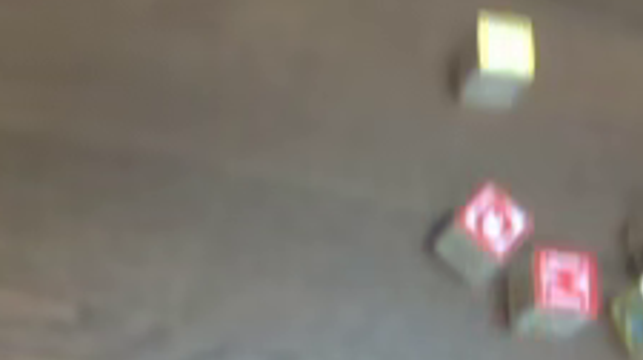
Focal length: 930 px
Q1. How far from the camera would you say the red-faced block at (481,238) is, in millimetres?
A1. 432 mm

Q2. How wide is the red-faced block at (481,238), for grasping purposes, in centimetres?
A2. 4.1 cm

